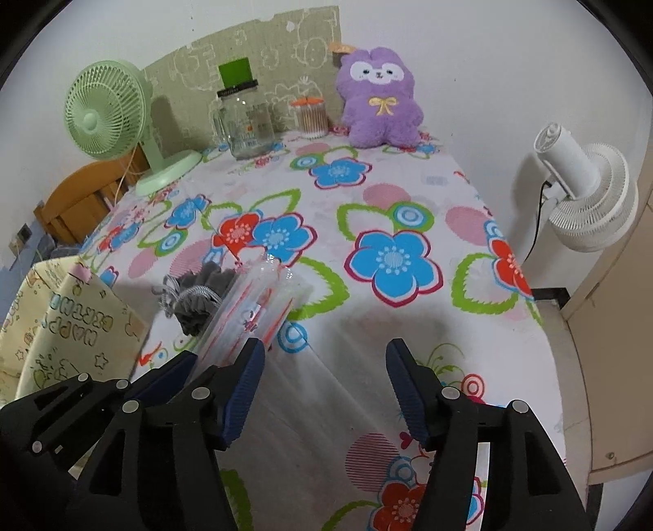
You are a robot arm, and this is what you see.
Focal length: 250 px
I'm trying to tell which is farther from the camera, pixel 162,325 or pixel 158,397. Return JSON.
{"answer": "pixel 162,325"}
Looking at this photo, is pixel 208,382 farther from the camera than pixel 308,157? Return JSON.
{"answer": false}
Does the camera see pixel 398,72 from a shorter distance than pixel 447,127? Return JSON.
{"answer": true}
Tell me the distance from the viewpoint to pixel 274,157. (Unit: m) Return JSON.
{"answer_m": 0.380}
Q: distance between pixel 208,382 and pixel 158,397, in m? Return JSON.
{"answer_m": 0.040}
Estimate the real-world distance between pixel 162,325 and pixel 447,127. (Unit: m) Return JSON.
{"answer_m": 0.611}
